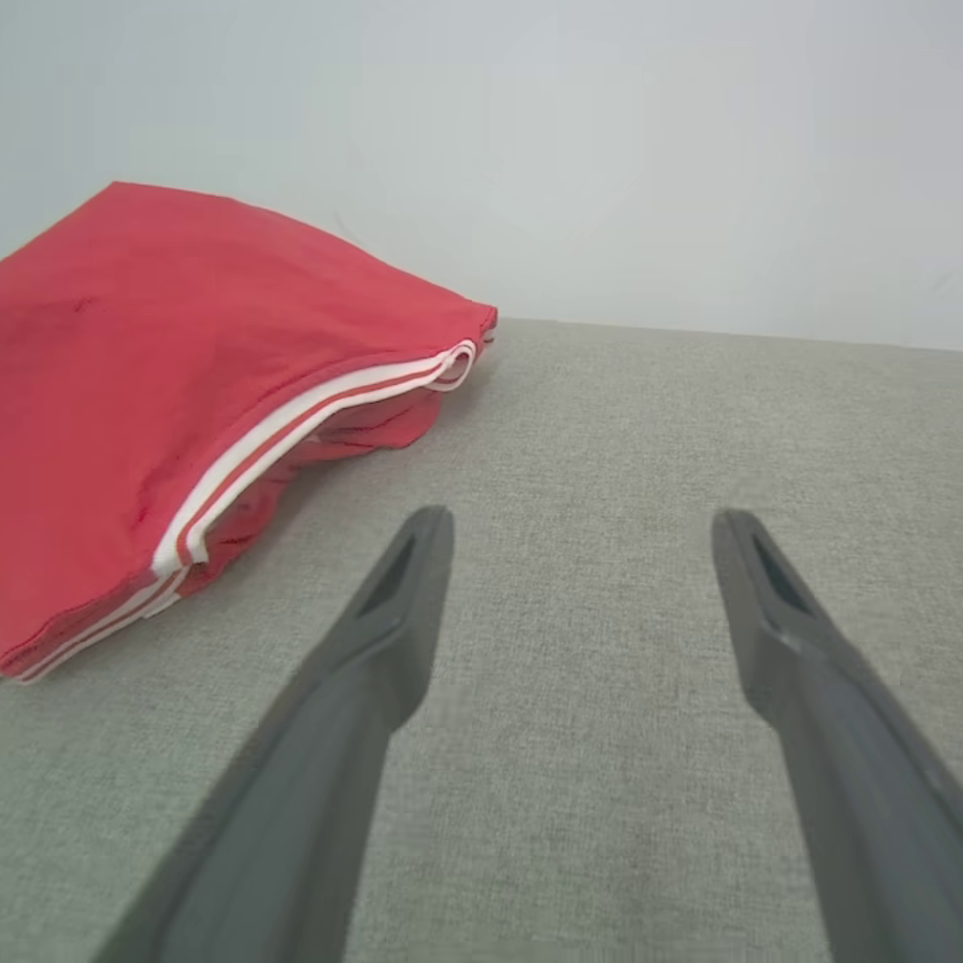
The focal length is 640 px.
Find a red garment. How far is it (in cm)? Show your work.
Pixel: (186, 349)
Edge pixels: (59, 223), (266, 522)
Size in the image = √((266 − 59)² + (522 − 223)²) = 364 px
True size ≈ 14.2 cm
Depth = focal length × true size ÷ size in the image = 640 × 14.2 ÷ 364 = 25.0 cm
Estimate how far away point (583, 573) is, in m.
0.25
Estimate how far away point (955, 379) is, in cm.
39.5
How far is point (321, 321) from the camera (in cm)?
27.8
